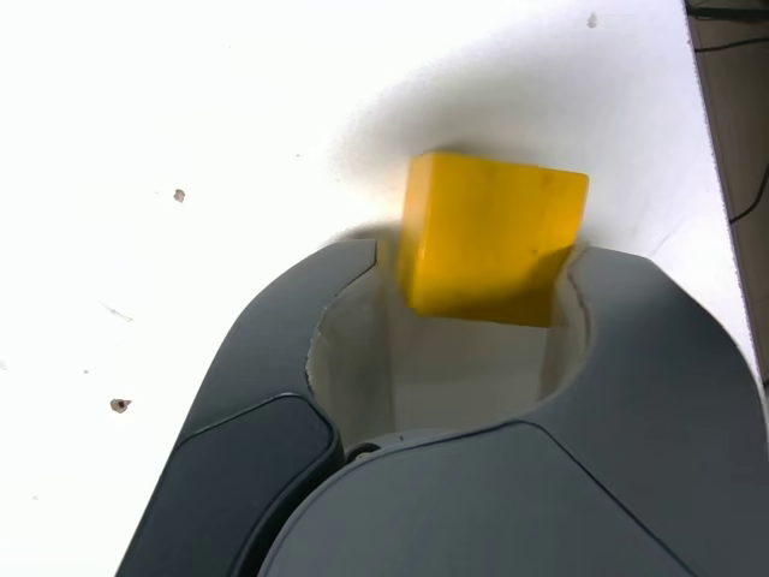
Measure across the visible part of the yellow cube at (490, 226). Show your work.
Actual size ~ 3.8 cm
Endpoints: (476, 320), (500, 163)
Apparent size = sqrt((500 - 476)**2 + (320 - 163)**2) = 159 px
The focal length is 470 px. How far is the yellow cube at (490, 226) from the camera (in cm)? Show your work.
Depth = focal length * actual size / apparent size = 470 * 3.8 / 159 = 11.2 cm
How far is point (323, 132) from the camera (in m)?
0.143
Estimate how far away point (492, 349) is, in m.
0.167
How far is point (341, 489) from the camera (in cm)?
5.9
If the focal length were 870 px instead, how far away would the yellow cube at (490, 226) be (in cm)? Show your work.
Depth = focal length * actual size / apparent size = 870 * 3.8 / 159 = 20.8 cm
